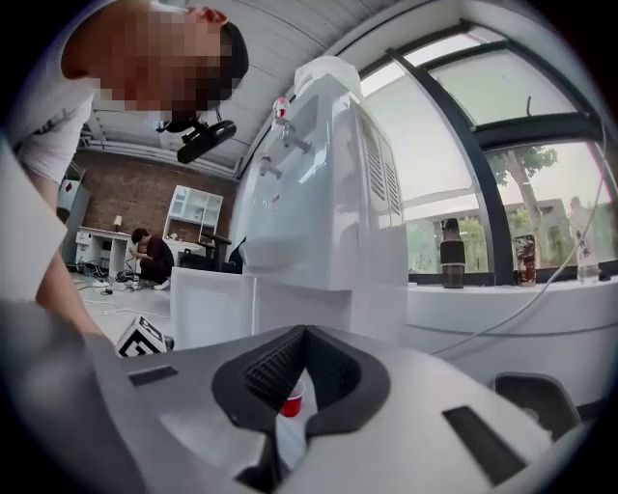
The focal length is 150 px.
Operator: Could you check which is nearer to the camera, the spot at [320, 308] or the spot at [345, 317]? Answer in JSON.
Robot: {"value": "spot at [345, 317]"}
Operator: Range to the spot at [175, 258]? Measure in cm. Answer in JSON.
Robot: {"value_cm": 194.7}
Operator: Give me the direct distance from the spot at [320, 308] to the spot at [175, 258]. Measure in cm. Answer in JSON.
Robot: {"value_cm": 288.9}
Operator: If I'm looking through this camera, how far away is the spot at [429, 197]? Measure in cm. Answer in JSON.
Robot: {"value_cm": 58.3}
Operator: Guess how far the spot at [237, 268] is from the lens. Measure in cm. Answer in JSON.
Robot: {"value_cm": 116.7}
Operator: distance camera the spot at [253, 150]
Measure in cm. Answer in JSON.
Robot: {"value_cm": 245.1}
